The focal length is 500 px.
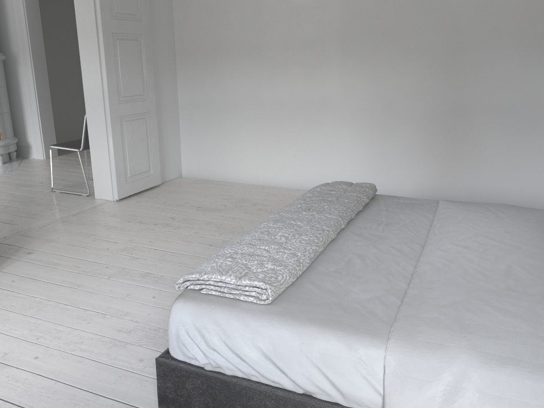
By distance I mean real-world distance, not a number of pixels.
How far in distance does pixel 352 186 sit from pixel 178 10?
3364 millimetres

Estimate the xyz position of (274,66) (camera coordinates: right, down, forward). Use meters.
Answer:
(0.02, -1.34, 4.89)

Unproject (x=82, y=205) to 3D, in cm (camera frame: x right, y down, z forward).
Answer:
(-170, 2, 453)

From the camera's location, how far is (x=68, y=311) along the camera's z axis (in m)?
2.65

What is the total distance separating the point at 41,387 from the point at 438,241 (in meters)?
1.68

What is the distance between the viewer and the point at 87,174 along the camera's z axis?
5.48 metres

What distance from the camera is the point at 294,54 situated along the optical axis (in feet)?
15.7

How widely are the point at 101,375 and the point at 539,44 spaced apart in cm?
390

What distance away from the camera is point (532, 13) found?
391cm

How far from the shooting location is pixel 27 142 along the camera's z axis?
263 inches

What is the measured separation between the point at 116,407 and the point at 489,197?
3.61 metres

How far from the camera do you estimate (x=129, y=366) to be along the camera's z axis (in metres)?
2.17

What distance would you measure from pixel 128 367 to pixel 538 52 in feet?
12.4

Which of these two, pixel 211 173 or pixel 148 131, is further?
pixel 211 173

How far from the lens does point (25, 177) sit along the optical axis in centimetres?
564

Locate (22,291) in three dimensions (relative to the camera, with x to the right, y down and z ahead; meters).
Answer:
(-1.43, 0.50, 2.89)

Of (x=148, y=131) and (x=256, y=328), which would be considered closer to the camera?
(x=256, y=328)

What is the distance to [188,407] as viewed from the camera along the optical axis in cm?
168

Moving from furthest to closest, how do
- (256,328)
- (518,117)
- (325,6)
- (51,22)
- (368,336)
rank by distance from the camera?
1. (51,22)
2. (325,6)
3. (518,117)
4. (256,328)
5. (368,336)

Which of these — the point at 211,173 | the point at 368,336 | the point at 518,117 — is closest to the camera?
the point at 368,336

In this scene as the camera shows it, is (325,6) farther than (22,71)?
No

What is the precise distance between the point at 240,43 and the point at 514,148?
107 inches

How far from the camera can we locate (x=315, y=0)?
4573mm
